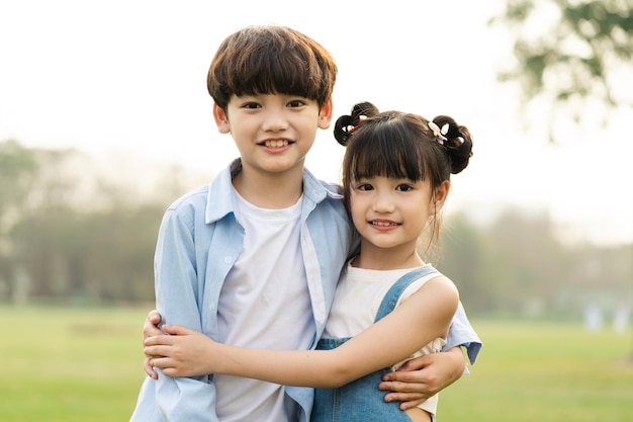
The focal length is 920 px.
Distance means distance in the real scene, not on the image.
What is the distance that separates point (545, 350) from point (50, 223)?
15.5 metres

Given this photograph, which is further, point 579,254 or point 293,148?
point 579,254

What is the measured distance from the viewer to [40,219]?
93.6 ft

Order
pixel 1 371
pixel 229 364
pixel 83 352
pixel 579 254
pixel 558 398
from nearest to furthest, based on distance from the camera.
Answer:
pixel 229 364, pixel 558 398, pixel 1 371, pixel 83 352, pixel 579 254

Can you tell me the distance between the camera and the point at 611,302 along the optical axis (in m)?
29.5

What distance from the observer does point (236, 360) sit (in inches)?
104

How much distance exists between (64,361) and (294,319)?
50.9 feet

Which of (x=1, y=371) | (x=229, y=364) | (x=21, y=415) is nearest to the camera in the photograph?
(x=229, y=364)

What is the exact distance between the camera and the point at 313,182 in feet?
9.78

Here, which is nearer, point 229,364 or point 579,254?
point 229,364

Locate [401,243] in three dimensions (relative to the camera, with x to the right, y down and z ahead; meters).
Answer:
(0.26, 0.10, 2.84)

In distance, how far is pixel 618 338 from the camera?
26000mm

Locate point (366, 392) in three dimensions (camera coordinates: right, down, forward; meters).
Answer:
(0.15, 0.54, 2.75)

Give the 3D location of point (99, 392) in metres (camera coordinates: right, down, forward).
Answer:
(-3.11, 2.60, 13.20)

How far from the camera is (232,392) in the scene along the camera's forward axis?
2818 millimetres

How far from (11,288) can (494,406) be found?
21.3 m

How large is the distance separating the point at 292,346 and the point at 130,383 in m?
12.1

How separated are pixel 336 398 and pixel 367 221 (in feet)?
1.79

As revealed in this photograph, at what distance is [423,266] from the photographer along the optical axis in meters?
2.86

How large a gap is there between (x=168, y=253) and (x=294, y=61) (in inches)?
27.2

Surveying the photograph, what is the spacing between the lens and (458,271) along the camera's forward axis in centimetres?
2855

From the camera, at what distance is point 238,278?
281 cm

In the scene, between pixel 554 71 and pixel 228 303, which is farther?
pixel 554 71
